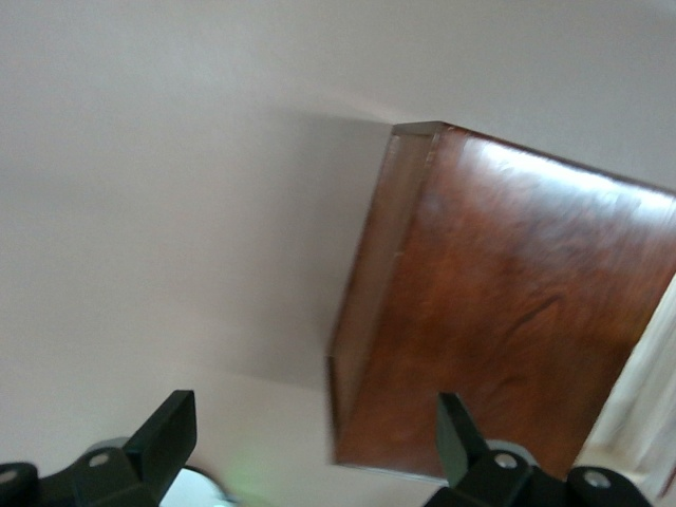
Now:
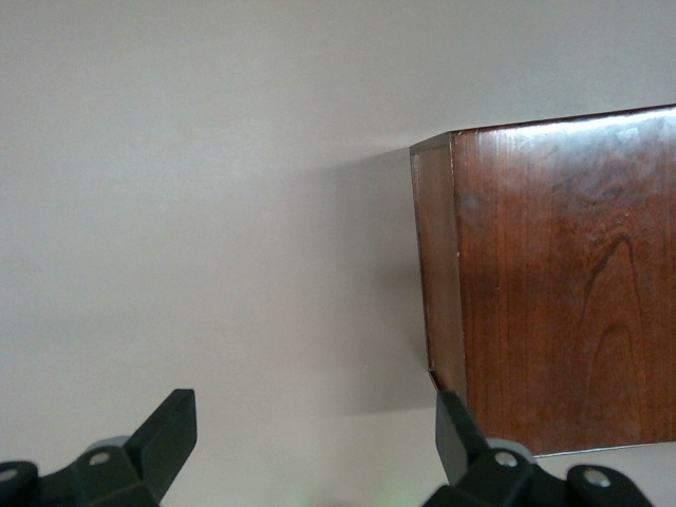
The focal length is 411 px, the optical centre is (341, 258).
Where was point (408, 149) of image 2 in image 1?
[391, 127]
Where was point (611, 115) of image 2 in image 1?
[599, 174]
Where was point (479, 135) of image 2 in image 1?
[468, 139]
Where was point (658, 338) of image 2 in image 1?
[549, 401]
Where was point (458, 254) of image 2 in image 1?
[400, 253]
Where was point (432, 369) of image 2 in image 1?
[332, 355]
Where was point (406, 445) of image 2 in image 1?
[278, 417]
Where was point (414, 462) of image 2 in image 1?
[280, 435]
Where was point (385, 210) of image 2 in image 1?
[343, 180]
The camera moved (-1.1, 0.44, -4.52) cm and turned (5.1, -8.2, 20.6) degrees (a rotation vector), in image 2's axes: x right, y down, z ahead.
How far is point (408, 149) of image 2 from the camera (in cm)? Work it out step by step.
In image 1: (391, 127)
Lens distortion: small
Without the rotation = (391, 127) rotated by (-5.1, 8.2, -20.6) degrees = (406, 144)
Parallax in y = 144 - 149 = -5 px, too small to triangulate
Estimated depth ≈ 57.6 cm
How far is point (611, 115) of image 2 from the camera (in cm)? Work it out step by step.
In image 1: (599, 174)
Lens distortion: small
Without the rotation = (599, 174) rotated by (-5.1, 8.2, -20.6) degrees = (635, 102)
Parallax in x = 635 - 611 = 24 px
Pixels from centre = 635 - 341 = 294 px
Depth = (focal length × move right - pixels from centre × move ahead) / parallax = (411 × (-1.1) - 294 × (-4.52)) / 24 = (-452.1 - (-1328.88)) / 24 = 876.78 / 24 = 36.5 cm
